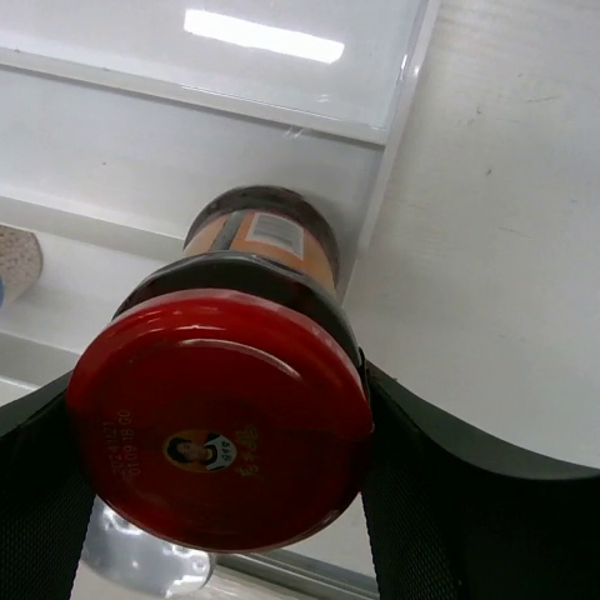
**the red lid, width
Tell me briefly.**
Best guess: 6.3 centimetres.

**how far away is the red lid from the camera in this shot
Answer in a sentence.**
That's 9.7 centimetres.

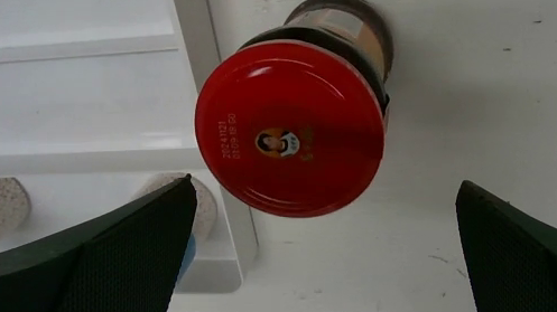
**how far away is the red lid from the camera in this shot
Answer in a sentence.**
That's 14.7 centimetres.

